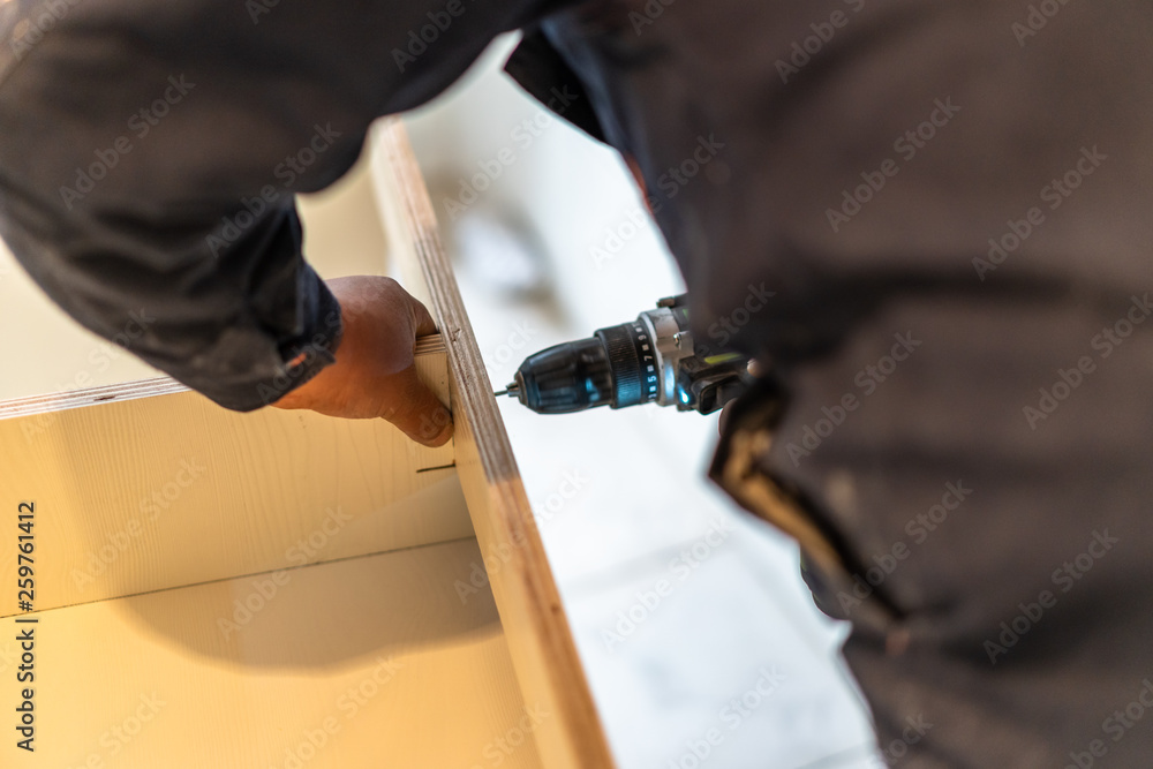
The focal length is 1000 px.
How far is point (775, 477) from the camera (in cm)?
40.9
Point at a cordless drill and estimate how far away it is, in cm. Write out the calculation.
Position in the image: (632, 368)
Edges: (496, 393), (747, 359)
Size in the image = sqrt((747 - 496)^2 + (393 - 359)^2) = 253 px
Actual size ≈ 16.0 cm
Distance = focal length * actual size / size in the image = 1000 * 16.0 / 253 = 63.2 cm
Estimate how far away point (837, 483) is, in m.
0.39
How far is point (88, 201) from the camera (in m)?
0.39
